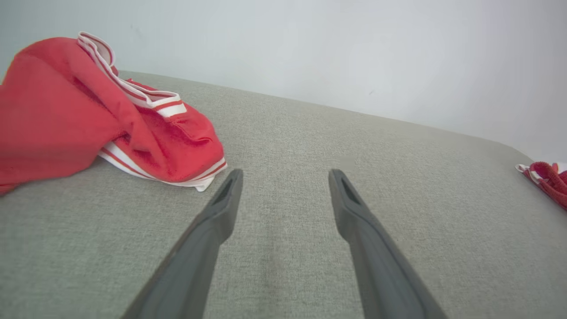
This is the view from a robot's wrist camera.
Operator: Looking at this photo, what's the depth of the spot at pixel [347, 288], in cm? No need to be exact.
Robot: Roughly 15 centimeters from the viewpoint.
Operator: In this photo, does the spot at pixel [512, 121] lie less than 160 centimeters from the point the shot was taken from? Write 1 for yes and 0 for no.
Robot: 1
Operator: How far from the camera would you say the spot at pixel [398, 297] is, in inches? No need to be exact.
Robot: Maybe 2 inches.
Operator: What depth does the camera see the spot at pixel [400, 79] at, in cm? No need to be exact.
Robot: Depth: 56 centimeters.
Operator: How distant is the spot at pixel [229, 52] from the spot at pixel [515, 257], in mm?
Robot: Approximately 575 millimeters.
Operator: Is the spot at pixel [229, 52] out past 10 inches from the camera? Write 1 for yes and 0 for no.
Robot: 1
